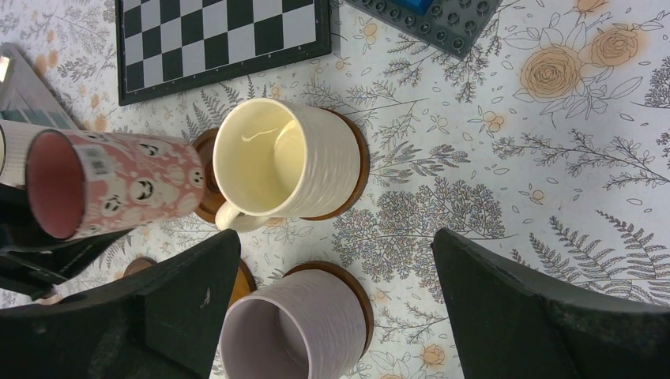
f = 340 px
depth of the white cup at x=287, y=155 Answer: 33.1 cm
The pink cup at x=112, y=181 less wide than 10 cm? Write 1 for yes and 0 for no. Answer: 1
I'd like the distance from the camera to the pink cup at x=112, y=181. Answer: 25.5 cm
